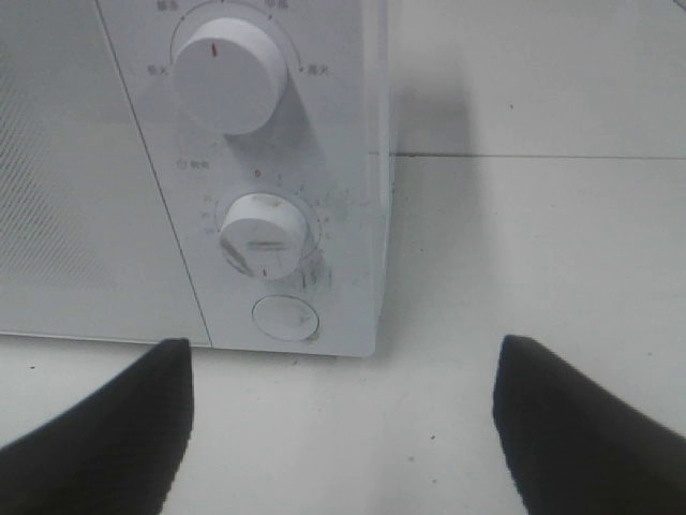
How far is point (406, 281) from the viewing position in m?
0.375

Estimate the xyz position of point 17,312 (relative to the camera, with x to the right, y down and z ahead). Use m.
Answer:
(-0.189, 0.045, 0.314)

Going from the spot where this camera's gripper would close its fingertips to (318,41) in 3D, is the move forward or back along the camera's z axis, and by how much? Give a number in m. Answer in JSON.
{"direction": "forward", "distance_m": 0.070}

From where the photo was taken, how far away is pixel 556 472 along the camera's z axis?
0.093m

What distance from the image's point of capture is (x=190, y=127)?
218 mm

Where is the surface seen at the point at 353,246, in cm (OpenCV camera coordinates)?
(0.5, 0.5, 24.9)

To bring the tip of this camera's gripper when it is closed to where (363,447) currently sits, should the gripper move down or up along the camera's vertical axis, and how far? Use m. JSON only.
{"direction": "down", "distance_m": 0.078}

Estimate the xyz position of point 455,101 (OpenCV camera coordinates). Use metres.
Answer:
(0.126, -0.151, 0.603)

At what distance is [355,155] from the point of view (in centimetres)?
21.8

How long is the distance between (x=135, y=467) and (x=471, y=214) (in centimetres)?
37.8

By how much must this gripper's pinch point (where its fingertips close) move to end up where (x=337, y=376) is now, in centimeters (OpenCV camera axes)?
(-0.4, 5.1, 19.4)

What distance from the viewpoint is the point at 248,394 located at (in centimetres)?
30.7

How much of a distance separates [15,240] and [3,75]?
0.096 metres

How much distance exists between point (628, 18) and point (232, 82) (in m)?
0.818

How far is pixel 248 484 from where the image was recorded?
26.4 cm

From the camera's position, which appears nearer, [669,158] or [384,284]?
[384,284]

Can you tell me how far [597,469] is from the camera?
0.079 m

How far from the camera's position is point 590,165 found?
488 millimetres

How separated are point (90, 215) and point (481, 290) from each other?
0.245 m

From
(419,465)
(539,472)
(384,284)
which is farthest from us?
(384,284)

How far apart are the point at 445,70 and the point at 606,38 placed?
249 mm

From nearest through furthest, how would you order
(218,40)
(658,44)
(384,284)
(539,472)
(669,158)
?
(539,472) < (218,40) < (384,284) < (669,158) < (658,44)

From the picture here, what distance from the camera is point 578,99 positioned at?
0.593 metres

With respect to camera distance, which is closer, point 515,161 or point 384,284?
point 384,284

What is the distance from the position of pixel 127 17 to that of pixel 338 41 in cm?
7.6

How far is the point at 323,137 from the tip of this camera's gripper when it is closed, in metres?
0.118

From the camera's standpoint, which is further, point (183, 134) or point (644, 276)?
point (644, 276)
